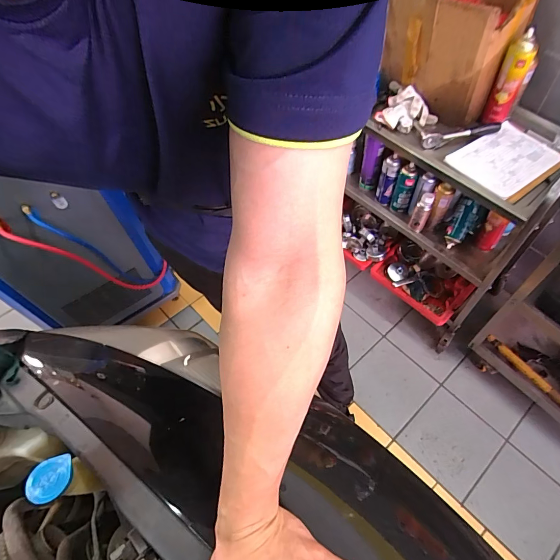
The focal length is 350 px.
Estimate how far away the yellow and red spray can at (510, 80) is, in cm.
99.8
